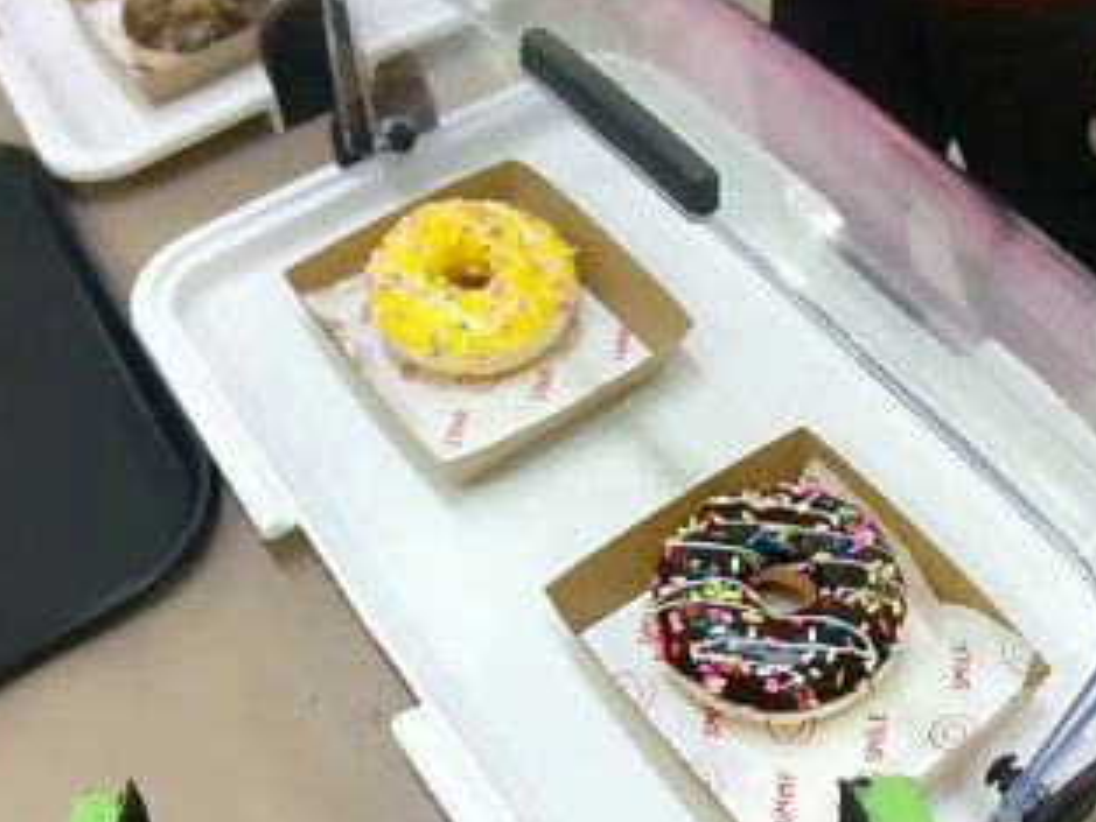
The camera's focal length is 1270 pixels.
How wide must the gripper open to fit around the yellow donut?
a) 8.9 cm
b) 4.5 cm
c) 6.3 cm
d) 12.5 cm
a)
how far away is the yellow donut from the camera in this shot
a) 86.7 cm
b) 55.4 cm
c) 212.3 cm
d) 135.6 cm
b)
